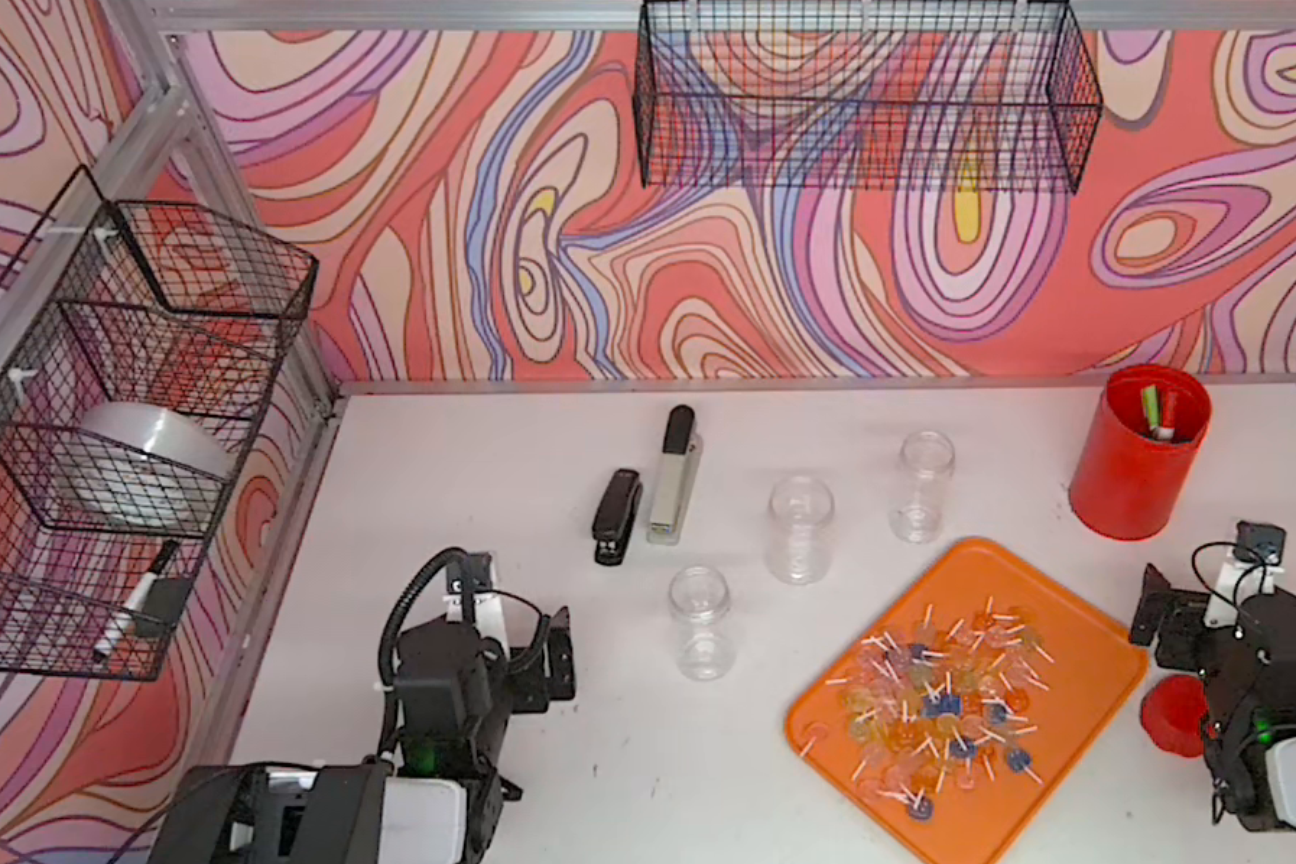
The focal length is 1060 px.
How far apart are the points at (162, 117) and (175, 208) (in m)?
0.165
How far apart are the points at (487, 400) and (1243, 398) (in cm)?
88.8
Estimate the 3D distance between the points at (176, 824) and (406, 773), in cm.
26.2
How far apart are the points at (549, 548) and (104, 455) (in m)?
0.430
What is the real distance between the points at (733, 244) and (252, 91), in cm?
47.5
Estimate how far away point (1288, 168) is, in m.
1.065
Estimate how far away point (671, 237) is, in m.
1.121
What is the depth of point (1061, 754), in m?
0.938
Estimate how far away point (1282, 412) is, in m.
1.219
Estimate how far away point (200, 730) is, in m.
1.006
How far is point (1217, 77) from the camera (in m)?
0.992
